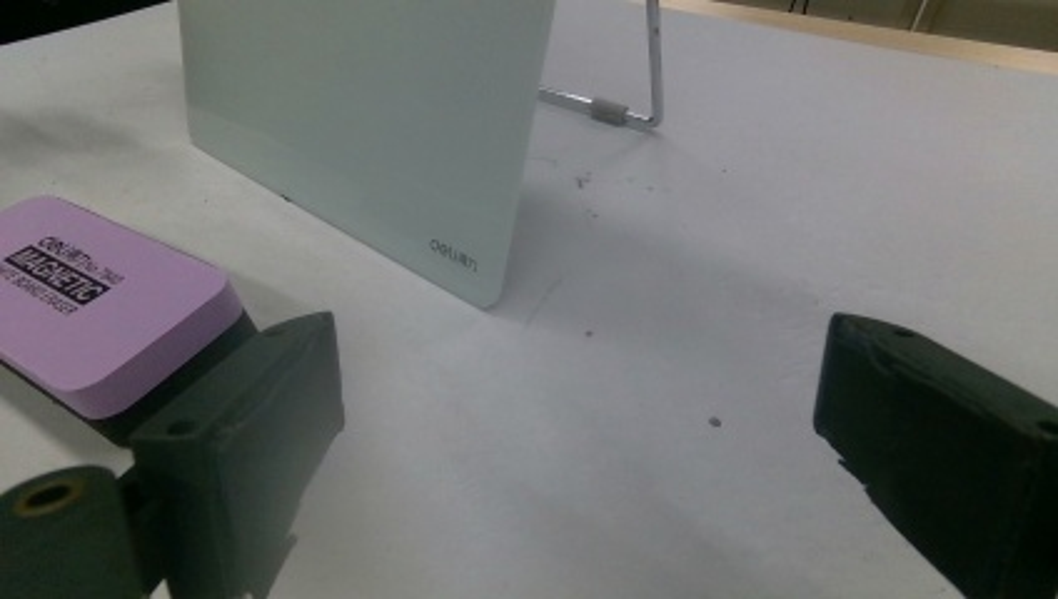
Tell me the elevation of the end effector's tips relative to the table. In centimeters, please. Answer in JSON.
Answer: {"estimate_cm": 4.7}
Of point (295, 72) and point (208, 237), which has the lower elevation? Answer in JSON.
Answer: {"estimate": "point (208, 237)"}
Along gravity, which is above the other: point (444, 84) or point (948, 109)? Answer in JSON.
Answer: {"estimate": "point (444, 84)"}
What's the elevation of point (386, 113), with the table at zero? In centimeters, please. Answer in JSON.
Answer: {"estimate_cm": 4.9}
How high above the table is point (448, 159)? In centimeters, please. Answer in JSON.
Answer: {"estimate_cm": 4.3}
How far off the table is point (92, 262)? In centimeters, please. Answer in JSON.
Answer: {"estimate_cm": 2.8}
